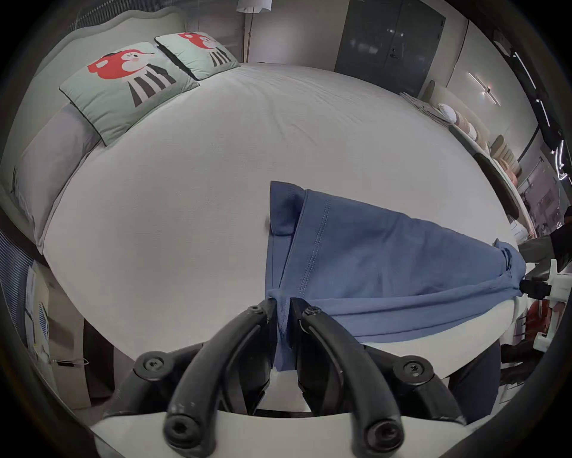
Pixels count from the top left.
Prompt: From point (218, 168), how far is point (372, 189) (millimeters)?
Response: Around 204 mm.

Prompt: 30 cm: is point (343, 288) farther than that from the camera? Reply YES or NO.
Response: NO

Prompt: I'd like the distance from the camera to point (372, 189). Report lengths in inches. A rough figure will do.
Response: Estimated at 8 in.

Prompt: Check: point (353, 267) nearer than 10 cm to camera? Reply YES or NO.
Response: NO

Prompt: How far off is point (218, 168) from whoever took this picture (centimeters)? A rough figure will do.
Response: 20 cm or so.

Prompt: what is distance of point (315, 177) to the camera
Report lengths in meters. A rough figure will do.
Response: Its depth is about 0.20 m.

